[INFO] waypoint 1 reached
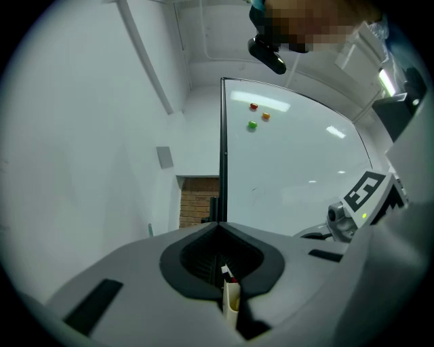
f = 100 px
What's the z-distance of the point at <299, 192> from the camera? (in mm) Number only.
231

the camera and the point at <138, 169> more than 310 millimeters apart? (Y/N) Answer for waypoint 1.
Y

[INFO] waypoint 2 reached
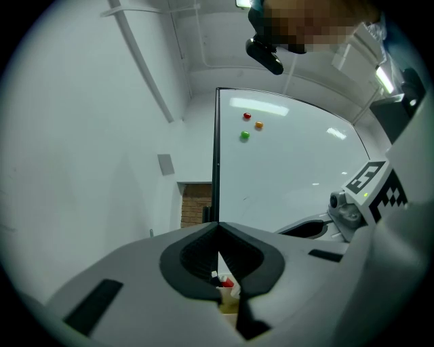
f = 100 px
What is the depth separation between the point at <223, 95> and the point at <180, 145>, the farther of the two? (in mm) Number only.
685

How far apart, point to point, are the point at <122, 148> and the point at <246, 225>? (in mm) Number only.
793

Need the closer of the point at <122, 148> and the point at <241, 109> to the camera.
point at <241, 109>

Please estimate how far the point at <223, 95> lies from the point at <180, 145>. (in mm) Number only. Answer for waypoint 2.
821

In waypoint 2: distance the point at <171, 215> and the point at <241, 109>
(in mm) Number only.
971

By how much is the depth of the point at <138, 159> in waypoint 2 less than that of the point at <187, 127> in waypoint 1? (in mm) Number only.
526

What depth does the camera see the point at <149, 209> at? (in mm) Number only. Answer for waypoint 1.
740

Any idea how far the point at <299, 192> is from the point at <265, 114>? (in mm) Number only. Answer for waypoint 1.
271

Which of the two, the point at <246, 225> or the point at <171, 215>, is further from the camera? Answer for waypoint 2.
point at <171, 215>

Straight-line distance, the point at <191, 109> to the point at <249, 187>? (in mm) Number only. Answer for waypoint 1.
1494

